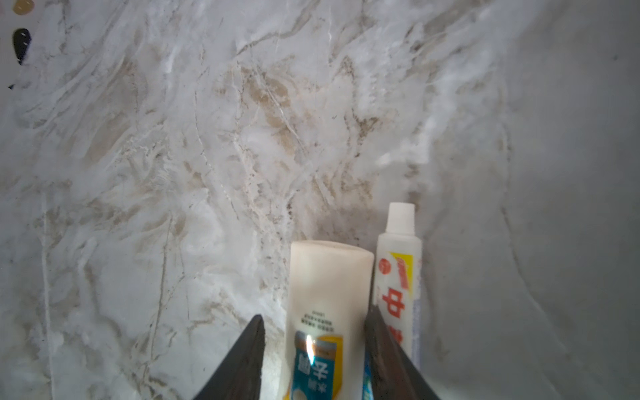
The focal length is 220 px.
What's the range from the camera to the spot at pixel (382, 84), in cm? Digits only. 12.3
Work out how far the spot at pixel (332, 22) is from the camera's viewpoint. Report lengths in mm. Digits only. 138
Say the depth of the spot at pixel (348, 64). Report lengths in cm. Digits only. 13.1
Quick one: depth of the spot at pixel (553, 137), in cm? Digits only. 9.5
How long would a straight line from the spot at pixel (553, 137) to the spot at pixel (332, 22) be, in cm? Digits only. 12.6
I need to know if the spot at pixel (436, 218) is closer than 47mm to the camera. No.
